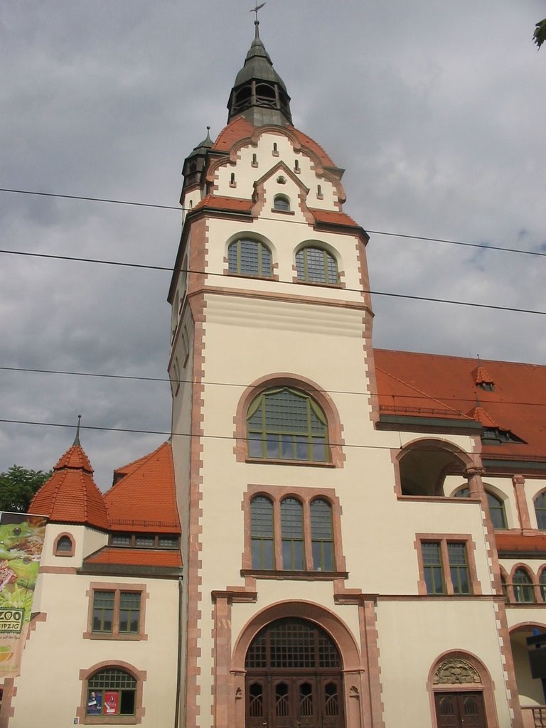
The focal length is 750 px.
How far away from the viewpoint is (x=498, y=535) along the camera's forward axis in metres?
27.7

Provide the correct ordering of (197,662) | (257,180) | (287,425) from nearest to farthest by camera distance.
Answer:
(197,662)
(287,425)
(257,180)

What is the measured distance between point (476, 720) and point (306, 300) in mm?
13878

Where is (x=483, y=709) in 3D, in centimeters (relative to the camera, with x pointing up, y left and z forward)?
(-980, -597, 2130)

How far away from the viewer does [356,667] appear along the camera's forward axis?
824 inches

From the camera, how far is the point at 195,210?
26922mm

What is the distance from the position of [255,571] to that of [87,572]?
481cm

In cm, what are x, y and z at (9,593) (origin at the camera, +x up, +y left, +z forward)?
(-598, 687, 1961)

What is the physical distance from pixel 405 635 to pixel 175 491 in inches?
340

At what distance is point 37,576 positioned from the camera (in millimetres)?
20688

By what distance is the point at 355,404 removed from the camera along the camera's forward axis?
81.0 feet

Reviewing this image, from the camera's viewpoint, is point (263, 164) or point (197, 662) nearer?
point (197, 662)

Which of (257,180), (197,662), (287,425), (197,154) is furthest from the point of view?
(197,154)

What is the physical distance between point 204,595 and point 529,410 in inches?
732

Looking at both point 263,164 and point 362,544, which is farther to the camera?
point 263,164

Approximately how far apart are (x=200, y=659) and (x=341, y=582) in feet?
15.0

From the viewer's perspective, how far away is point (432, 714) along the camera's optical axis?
20750mm

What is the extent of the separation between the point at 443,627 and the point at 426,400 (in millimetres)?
7723

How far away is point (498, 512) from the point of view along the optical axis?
1135 inches

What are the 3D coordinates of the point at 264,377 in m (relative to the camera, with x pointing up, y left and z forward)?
(-0.45, 0.29, 24.16)

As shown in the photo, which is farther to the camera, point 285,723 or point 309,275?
point 309,275

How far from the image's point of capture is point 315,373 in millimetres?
24844

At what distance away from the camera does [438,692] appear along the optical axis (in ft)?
69.2
